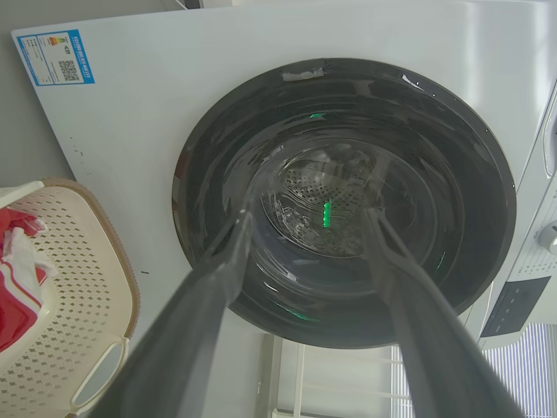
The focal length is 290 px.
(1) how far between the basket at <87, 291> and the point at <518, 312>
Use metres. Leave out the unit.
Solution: 0.81
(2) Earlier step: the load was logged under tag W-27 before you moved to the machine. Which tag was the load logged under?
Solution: The load was logged under tag W-27.
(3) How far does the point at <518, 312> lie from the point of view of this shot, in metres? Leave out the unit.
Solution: 0.50
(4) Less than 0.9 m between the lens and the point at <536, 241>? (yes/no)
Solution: Yes.
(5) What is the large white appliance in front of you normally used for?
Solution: It is normally used for washing clothes.
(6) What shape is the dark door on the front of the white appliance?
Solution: Round
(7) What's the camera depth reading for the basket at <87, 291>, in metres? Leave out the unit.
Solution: 0.53
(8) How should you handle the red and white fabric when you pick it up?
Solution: Grip a good fold of it firmly and lift slowly so that it doesn't snag or slip.
